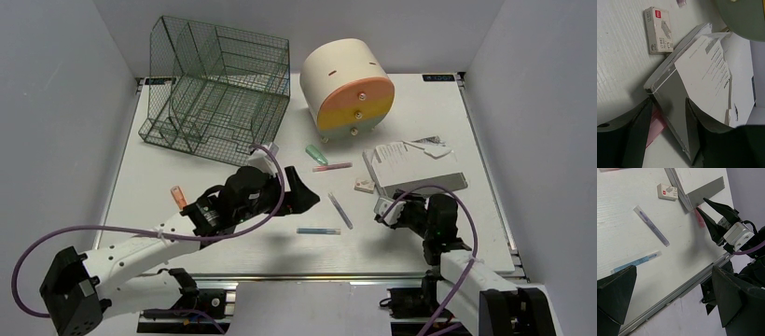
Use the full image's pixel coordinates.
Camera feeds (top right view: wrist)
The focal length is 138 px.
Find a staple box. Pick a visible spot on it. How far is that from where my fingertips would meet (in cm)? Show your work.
Where the fingertips would meet: pixel (668, 101), depth: about 14.9 cm
Staple box: pixel (659, 31), depth: about 16.7 cm
Ahead = object depth - fingertip depth = 16.7 - 14.9 = 1.8 cm
Right of the fingertips: about -1.2 cm
Down from the fingertips: about -8.3 cm
Straight-line distance = sqrt(ahead^2 + right^2 + down^2) = sqrt(1.8^2 + (-1.2)^2 + (-8.3)^2) = 8.6 cm
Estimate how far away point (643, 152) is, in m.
0.108
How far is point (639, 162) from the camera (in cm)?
9.6
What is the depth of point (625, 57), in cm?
15.1
